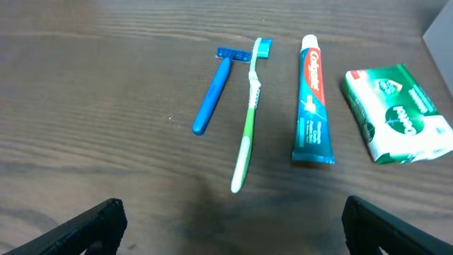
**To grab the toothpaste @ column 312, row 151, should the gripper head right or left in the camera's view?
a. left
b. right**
b

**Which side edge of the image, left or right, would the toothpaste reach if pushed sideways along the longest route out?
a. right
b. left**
b

